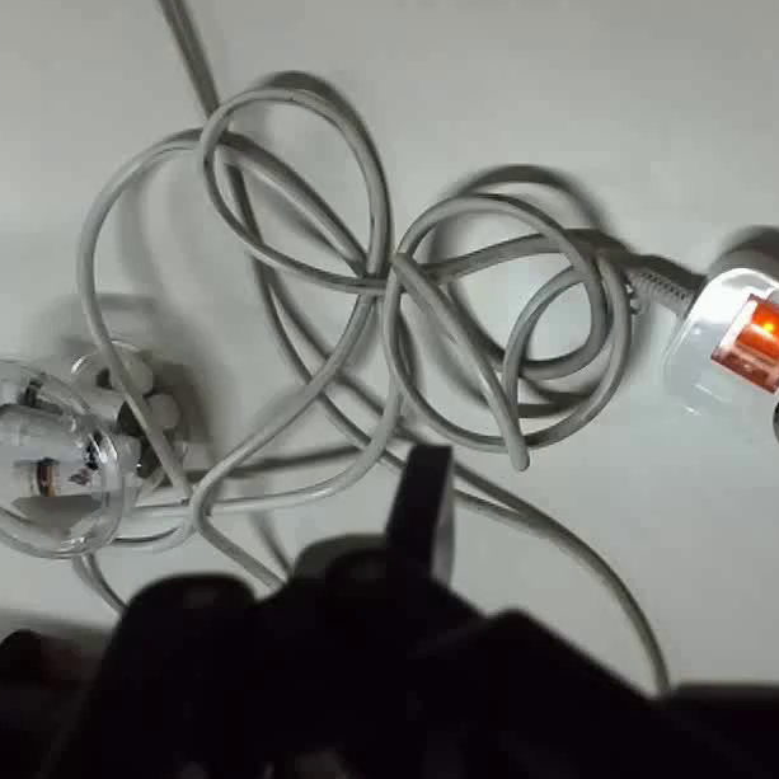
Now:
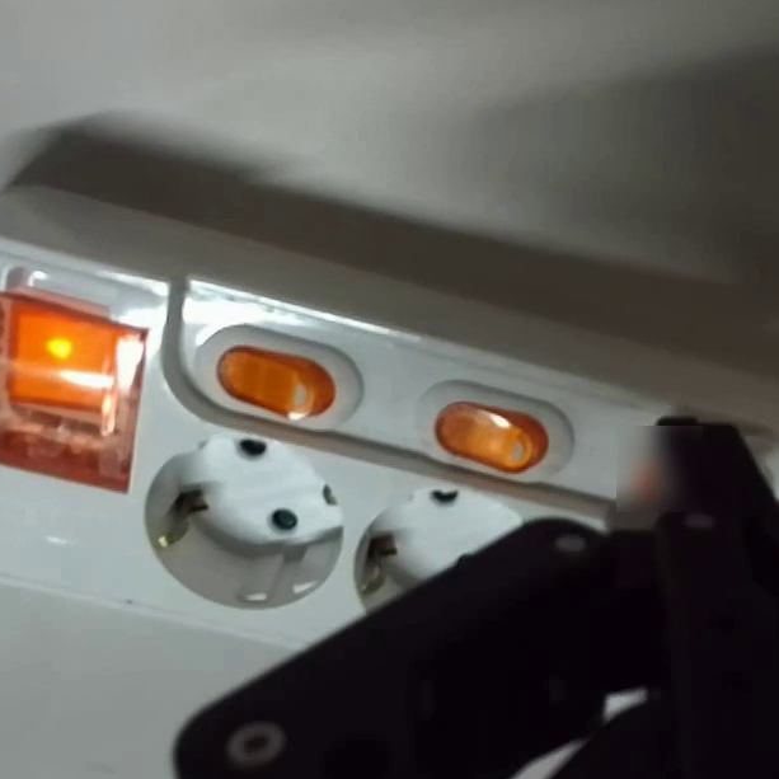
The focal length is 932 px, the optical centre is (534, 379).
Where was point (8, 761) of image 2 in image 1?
[593, 516]
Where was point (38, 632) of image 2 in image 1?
[643, 454]
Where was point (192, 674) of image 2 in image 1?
[708, 497]
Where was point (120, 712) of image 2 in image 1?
[662, 507]
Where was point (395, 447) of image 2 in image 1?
out of view
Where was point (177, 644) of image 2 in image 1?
[708, 480]
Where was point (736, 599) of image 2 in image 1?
on the gripper
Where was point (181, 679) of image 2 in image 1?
[701, 498]
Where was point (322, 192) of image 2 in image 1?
out of view
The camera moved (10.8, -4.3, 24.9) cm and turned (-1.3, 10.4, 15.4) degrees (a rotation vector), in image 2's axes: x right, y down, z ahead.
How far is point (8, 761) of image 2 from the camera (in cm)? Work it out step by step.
Match in image 1: (593, 516)
Lens distortion: small
Corrected for the turn = (593, 516) rotated by (1.3, -10.4, -15.4) degrees = (457, 497)
Disparity in x = 457 - 8 = 449 px
Pixels from centre = 457 - 534 = -77 px
Depth = (focal length · move right - pixels from centre · move ahead) / disparity = (932 · 10.8 - (-77) · 24.9) / 449 = (10065.6 - (-1917.3)) / 449 = 11982.9 / 449 = 26.7 cm
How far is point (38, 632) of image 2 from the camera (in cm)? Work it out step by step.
Match in image 1: (643, 454)
Lens distortion: small
Corrected for the turn = (643, 454) rotated by (1.3, -10.4, -15.4) degrees = (488, 424)
Disparity in x = 488 - 38 = 450 px
Pixels from centre = 488 - 534 = -46 px
Depth = (focal length · move right - pixels from centre · move ahead) / disparity = (932 · 10.8 - (-46) · 24.9) / 450 = (10065.6 - (-1145.4)) / 450 = 11211 / 450 = 24.9 cm
